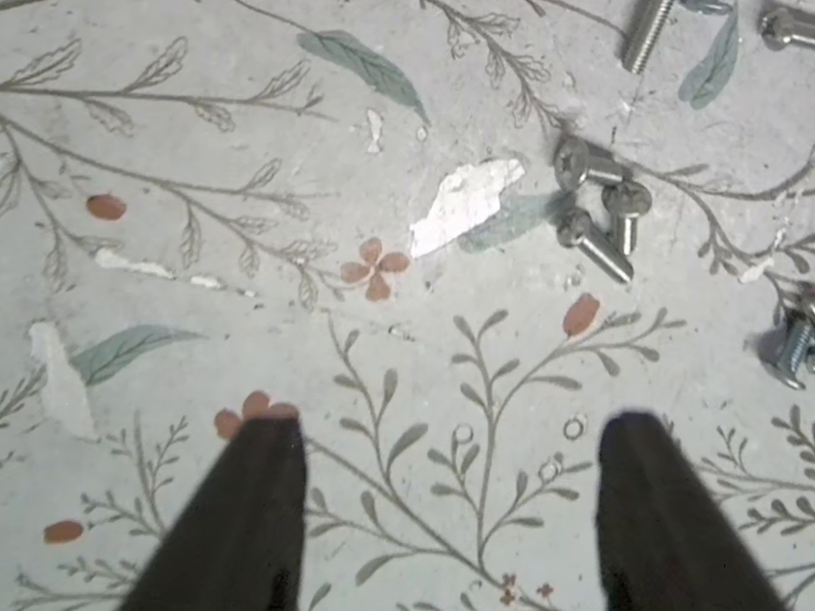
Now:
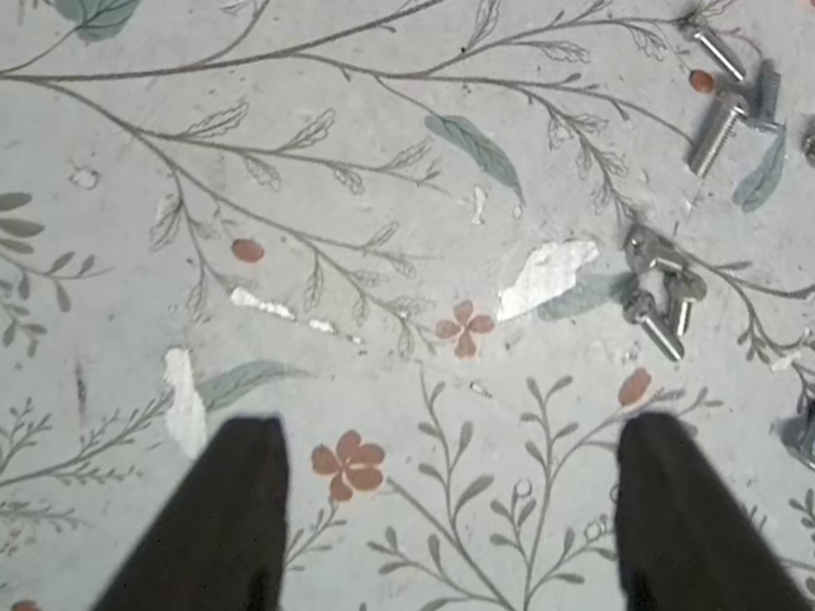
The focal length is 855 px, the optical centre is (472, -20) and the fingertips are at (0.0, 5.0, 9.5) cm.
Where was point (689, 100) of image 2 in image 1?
out of view
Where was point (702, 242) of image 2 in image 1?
[647, 148]
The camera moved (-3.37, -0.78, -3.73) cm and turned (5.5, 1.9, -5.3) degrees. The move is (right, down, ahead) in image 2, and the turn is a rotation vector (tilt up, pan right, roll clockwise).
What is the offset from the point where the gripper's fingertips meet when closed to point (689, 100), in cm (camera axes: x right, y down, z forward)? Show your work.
In image 1: out of view, so can't triangulate
Depth ≈ 23.2 cm
Right of the camera ≈ 5.9 cm
Down from the camera ≈ 3.1 cm
From the fingertips = (right, down, depth) − fingertips = (5.9, 3.1, 23.2) − (0.0, 5.0, 9.5) = (5.9, -1.9, 13.7) cm
Between the fingers? no
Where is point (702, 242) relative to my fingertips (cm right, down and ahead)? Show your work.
In image 1: (647, 148)
Lens distortion: small
Without the rotation = (647, 148) rotated by (-5.5, -1.9, 5.3) degrees = (601, 248)
Parallax in x = 601 − 702 = -101 px
Pixels from centre = 601 − 472 = 129 px
Depth = (focal length × move right − pixels from centre × move ahead) / parallax = (855 × (-3.37) − 129 × (-3.73)) / (-101) = (-2881.35 − (-481.17)) / (-101) = -2400.18 / (-101) = 23.8 cm
Right of the camera ≈ 6.5 cm
Down from the camera ≈ 6.9 cm
From the fingertips = (right, down, depth) − fingertips = (6.5, 6.9, 23.8) − (0.0, 5.0, 9.5) = (6.5, 1.9, 14.3) cm
Between the fingers? no
